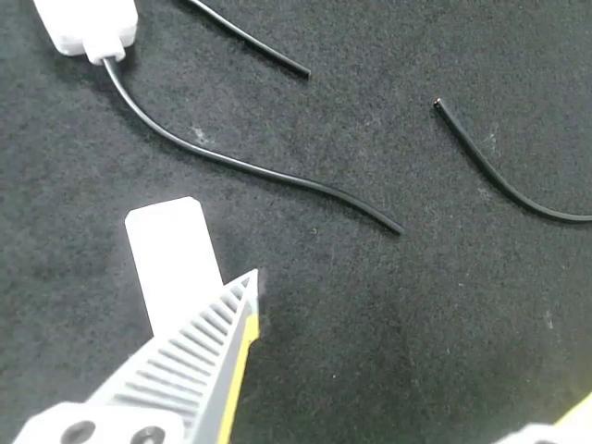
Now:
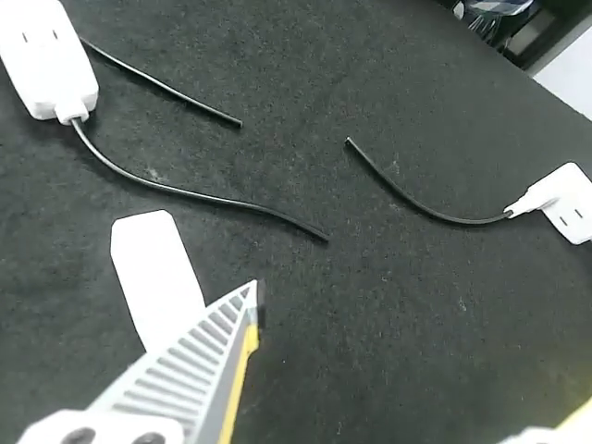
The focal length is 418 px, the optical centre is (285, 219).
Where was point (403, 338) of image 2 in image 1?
[474, 355]
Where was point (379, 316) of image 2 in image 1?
[450, 328]
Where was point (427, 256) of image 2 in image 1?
[515, 257]
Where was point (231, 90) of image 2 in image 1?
[301, 26]
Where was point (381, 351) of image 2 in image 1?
[447, 371]
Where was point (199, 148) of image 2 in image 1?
[256, 103]
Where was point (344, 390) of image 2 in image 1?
[399, 414]
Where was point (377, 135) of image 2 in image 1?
[475, 96]
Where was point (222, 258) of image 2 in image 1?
[273, 246]
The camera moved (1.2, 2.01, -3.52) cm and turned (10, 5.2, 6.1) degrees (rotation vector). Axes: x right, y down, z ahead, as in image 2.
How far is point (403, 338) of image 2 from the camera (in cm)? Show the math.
In image 1: (474, 355)
Lens distortion: small
With the camera's turn undone = (474, 355) rotated by (-10, -5.2, -6.1) degrees = (459, 414)
Shift in y = 414 − 338 = 76 px
Pixels from centre = 414 − 219 = 195 px
Depth = (focal length × move down − pixels from centre × move ahead) ÷ shift = (418 × 2.01 − 195 × (-3.52)) ÷ 76 = (840.18 − (-686.4)) ÷ 76 = 1526.58 ÷ 76 = 20.1 cm
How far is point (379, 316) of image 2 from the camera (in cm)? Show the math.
In image 1: (450, 328)
Lens distortion: small
With the camera's turn undone = (450, 328) rotated by (-10, -5.2, -6.1) degrees = (430, 388)
Shift in y = 388 − 316 = 72 px
Pixels from centre = 388 − 219 = 169 px
Depth = (focal length × move down − pixels from centre × move ahead) ÷ shift = (418 × 2.01 − 169 × (-3.52)) ÷ 72 = (840.18 − (-594.88)) ÷ 72 = 1435.06 ÷ 72 = 19.9 cm
